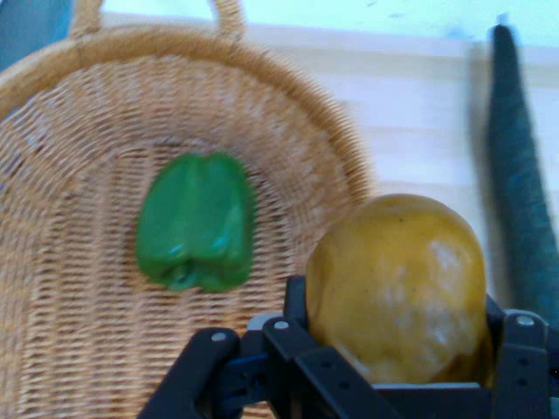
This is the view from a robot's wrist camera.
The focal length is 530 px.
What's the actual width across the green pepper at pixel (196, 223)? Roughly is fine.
Around 7 cm, I'd say.

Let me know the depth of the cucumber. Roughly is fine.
About 38 cm.

